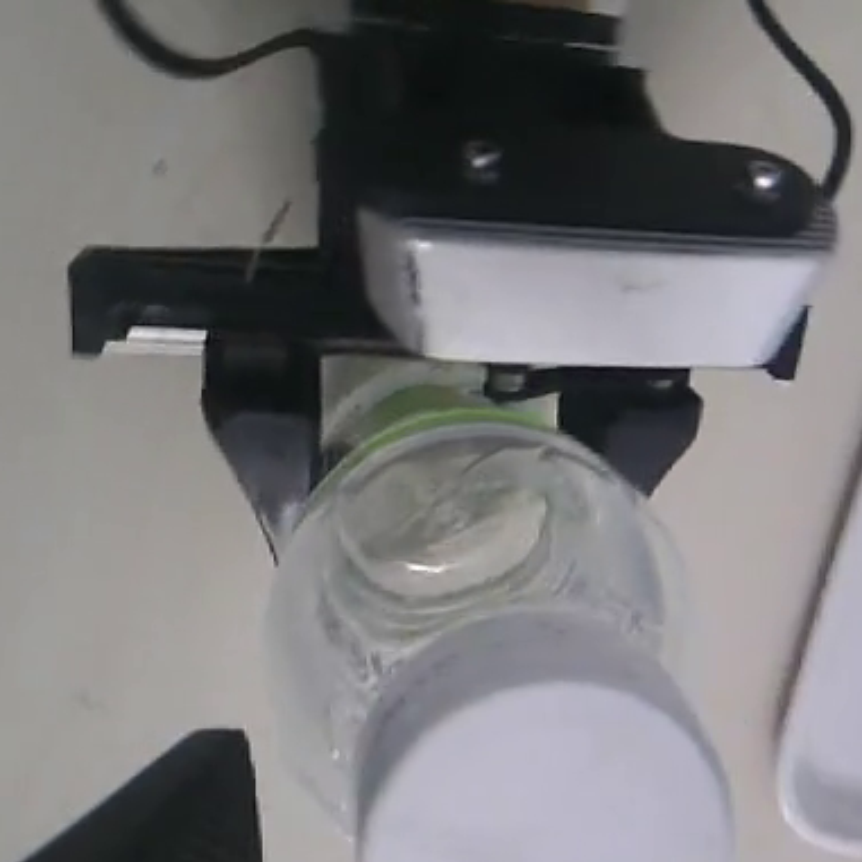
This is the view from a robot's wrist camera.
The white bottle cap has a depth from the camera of 12 cm.
